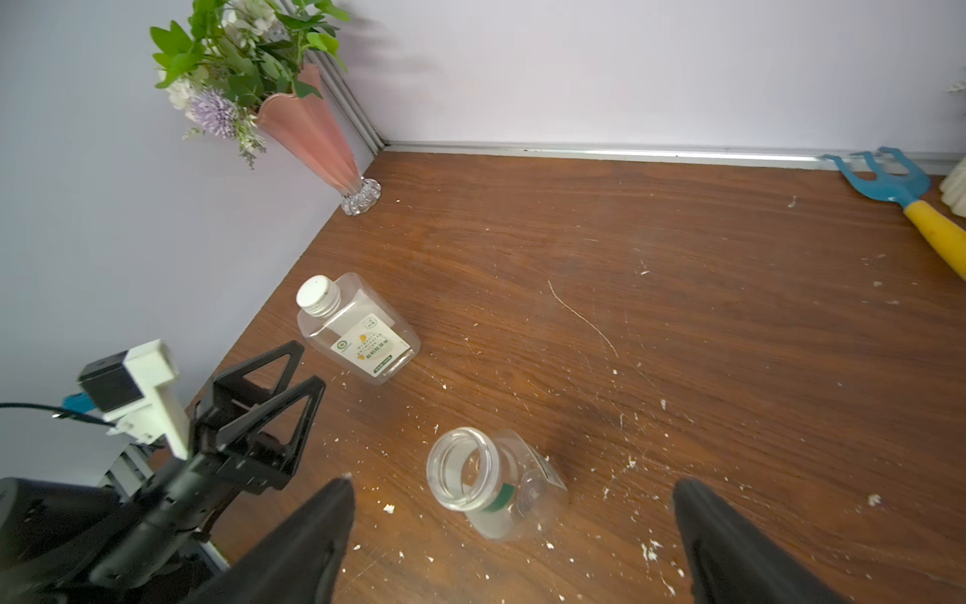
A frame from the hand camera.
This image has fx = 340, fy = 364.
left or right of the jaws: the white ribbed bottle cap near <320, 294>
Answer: Left
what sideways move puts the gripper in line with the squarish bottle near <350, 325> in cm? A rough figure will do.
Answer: Left: 17cm
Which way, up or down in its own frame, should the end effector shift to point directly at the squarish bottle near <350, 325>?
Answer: Down
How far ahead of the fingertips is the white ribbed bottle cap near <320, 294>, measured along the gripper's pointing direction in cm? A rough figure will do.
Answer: 26cm
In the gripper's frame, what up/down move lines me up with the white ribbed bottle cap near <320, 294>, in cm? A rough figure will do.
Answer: Down: 6cm
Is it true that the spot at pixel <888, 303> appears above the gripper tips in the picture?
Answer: Yes
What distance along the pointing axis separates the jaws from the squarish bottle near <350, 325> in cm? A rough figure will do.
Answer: 27cm
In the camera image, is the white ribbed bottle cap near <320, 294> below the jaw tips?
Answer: No
